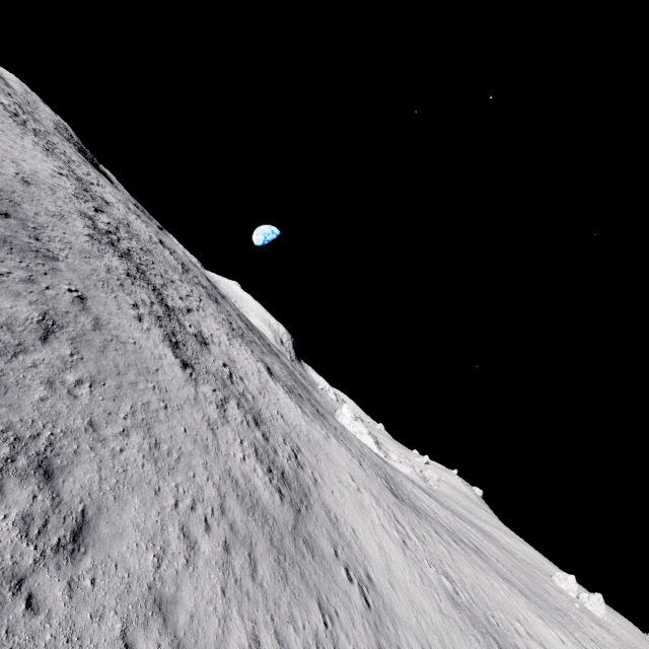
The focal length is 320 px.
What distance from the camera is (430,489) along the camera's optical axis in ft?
226

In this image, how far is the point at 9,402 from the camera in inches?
323

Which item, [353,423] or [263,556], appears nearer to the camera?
[263,556]

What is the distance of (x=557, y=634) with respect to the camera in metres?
28.6

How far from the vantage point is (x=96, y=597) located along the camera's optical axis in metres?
6.58

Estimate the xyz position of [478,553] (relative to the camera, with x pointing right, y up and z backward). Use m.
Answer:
(17.03, -25.35, -35.97)

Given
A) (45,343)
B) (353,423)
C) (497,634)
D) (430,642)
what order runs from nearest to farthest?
(45,343), (430,642), (497,634), (353,423)

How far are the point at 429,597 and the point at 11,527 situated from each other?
21.8 m

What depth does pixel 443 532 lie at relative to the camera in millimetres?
34062

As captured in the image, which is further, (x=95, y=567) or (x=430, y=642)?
(x=430, y=642)

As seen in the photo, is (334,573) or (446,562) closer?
(334,573)

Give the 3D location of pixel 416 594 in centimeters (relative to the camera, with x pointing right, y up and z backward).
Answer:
(522, -1538, -1847)

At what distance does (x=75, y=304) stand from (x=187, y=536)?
10.9 m

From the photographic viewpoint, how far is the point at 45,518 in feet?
22.6

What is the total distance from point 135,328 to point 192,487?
9825 mm

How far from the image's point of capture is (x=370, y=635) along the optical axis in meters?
12.7

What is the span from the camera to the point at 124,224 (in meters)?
38.4

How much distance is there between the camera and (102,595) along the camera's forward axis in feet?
21.9

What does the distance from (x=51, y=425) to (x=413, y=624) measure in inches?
710

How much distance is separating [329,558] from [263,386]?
17.1 m

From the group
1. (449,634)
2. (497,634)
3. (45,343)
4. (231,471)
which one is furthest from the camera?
(497,634)

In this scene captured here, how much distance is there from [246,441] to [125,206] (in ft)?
178

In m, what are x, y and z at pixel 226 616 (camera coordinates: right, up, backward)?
(-2.59, -7.73, -8.60)
